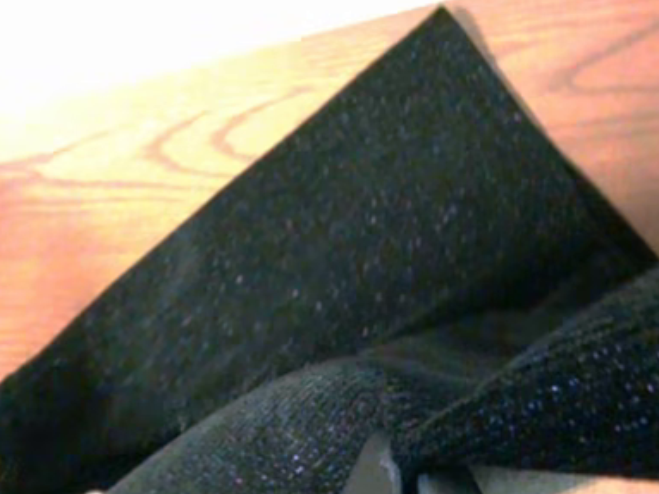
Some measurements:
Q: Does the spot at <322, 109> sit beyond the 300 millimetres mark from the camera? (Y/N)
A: Y
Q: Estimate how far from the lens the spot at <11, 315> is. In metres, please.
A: About 0.609 metres.
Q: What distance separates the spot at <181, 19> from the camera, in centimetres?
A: Depth: 54.4 centimetres.
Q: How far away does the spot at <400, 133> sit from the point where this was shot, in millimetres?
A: I'd say 433 millimetres.
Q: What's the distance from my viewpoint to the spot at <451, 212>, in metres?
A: Close to 0.382 metres.
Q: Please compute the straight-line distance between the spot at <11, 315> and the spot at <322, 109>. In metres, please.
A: Around 0.387 metres.
